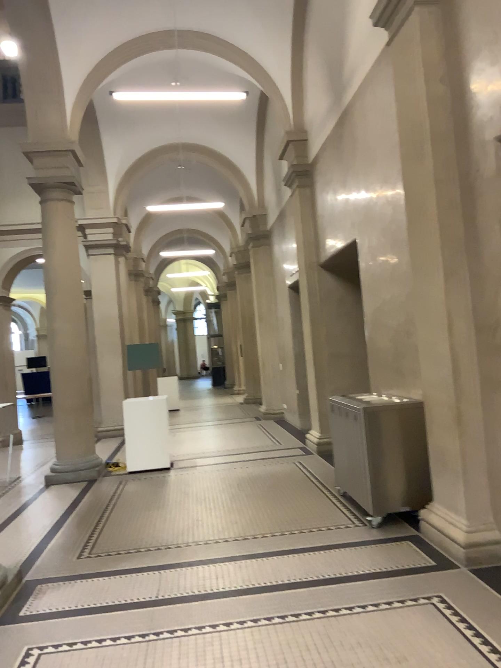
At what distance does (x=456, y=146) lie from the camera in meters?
3.80

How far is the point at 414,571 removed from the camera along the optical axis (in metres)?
3.70

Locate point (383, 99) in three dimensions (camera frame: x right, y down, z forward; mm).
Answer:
(1192, -2021, 4945)

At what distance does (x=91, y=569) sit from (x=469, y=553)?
2.70 meters

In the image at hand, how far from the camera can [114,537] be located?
4738 millimetres

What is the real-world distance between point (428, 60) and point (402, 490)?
10.7 ft

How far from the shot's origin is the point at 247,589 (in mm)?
3641

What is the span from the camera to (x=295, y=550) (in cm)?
425

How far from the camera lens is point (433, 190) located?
3980mm

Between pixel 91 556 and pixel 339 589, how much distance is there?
202 cm

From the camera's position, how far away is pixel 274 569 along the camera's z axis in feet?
13.0

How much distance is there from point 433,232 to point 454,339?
79 cm

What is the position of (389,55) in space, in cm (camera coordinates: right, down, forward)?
(113, -220, 450)

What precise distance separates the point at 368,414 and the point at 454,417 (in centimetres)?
94

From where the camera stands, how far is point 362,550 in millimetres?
4164

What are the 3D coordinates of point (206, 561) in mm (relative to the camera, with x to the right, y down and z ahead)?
(-324, 1754, 4168)

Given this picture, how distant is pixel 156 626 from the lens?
127 inches
